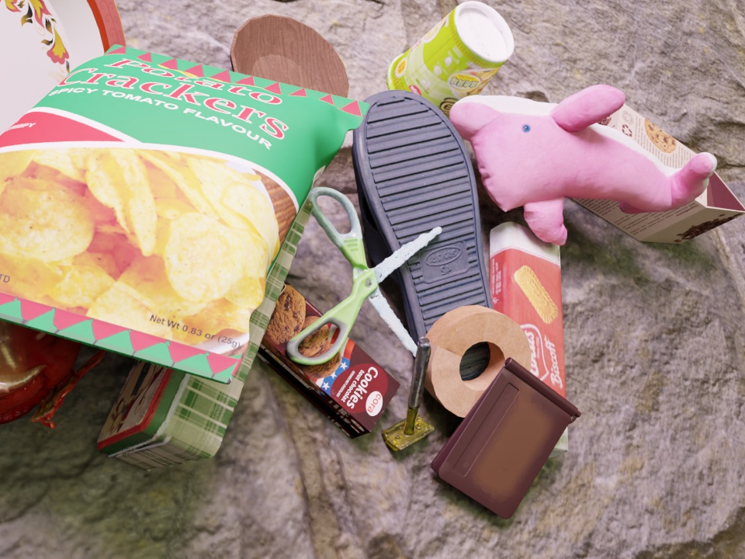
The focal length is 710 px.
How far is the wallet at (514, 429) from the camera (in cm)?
60.7
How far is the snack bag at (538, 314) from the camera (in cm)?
69.1
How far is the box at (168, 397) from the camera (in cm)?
49.5
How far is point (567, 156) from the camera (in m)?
0.64
